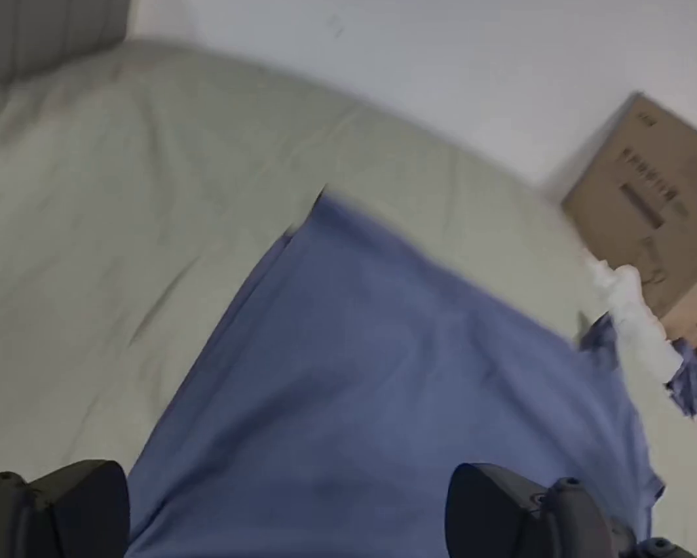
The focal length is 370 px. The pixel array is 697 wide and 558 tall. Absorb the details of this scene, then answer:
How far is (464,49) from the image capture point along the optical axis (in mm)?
910

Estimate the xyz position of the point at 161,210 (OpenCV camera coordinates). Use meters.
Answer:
(-0.195, -0.076, 0.356)

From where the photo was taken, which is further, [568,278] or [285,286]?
[568,278]

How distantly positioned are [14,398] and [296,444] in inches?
8.16

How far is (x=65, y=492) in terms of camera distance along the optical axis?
0.053 meters

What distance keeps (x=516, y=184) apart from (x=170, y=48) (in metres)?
1.051

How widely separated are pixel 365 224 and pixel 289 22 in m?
0.785

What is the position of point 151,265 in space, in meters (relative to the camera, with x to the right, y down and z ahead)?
(-0.176, -0.013, 0.303)

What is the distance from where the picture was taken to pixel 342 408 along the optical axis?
286 mm

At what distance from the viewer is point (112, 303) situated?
0.853 ft

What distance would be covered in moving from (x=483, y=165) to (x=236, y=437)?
3.279 ft

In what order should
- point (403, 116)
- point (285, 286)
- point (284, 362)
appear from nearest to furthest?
1. point (284, 362)
2. point (285, 286)
3. point (403, 116)

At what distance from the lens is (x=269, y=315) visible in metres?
0.319

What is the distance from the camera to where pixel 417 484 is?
0.865 feet

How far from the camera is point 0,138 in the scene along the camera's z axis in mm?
328

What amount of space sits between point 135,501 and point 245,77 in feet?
2.841

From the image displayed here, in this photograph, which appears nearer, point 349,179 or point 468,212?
point 349,179

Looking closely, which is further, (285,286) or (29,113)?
(29,113)

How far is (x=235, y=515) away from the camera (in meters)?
0.195

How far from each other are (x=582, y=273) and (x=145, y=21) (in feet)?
4.478

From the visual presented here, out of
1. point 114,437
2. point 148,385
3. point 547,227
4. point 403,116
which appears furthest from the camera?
point 403,116

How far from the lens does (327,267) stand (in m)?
0.394

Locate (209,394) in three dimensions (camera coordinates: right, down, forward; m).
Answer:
(-0.098, 0.083, 0.246)
